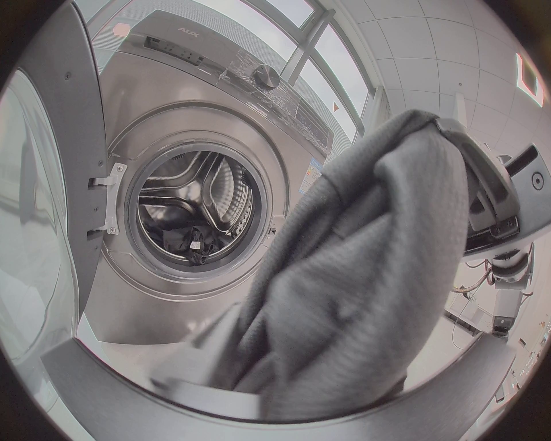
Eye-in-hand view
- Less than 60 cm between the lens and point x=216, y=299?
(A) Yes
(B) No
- A
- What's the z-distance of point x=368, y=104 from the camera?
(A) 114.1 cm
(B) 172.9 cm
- B
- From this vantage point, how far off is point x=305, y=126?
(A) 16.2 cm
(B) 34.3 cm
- B
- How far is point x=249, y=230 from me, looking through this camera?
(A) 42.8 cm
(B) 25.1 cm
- A
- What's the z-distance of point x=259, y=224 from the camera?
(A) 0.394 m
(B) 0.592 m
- A
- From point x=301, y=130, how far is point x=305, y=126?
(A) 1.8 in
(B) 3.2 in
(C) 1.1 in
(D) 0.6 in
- D
